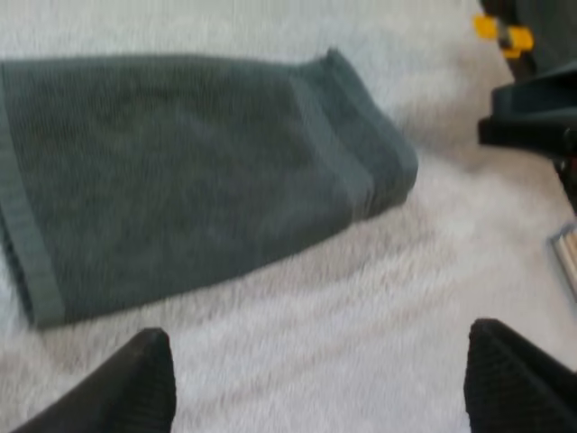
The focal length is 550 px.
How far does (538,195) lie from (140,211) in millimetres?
426

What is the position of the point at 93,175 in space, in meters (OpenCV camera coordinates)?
(-0.117, -0.029, 0.313)

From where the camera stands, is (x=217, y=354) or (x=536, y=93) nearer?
(x=217, y=354)

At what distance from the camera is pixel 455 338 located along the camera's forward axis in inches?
17.32

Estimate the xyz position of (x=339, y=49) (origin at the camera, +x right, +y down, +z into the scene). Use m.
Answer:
(0.034, -0.153, 0.478)

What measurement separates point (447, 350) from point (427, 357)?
0.024 m

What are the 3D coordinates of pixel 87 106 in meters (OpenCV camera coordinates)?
(-0.124, -0.070, 0.323)

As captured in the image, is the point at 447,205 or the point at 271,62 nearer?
the point at 271,62

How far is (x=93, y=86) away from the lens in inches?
12.98

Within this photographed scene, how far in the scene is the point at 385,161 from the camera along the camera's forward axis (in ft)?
1.328

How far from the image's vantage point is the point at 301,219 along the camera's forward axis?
0.359m

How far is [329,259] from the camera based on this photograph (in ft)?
1.287

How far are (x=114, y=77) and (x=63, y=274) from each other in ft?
0.420

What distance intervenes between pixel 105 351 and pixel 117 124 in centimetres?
13.3

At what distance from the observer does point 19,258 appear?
0.278 metres

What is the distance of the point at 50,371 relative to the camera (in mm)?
270

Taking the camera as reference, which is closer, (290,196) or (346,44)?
(290,196)

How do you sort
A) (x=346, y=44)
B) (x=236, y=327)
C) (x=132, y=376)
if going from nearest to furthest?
1. (x=132, y=376)
2. (x=236, y=327)
3. (x=346, y=44)

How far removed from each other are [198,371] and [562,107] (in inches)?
11.85

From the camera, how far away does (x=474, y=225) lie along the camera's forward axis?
0.500 meters

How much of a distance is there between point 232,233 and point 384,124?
0.158m

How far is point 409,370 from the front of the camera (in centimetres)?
40.2

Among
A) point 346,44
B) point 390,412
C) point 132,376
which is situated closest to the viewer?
point 132,376
